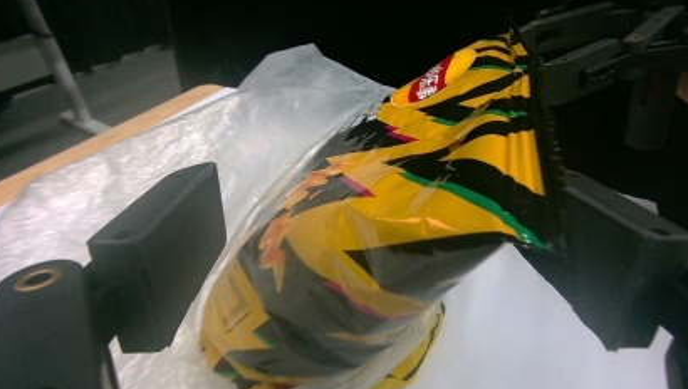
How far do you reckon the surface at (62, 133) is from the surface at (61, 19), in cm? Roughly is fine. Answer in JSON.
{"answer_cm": 67}

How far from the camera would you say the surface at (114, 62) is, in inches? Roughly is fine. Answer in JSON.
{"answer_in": 80}

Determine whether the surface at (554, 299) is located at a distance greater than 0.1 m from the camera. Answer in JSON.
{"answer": true}

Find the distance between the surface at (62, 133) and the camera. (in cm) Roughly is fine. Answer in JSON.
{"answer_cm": 151}

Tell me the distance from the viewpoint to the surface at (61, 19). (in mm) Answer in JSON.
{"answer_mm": 1753}

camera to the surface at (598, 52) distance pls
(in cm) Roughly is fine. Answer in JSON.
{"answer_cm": 18}

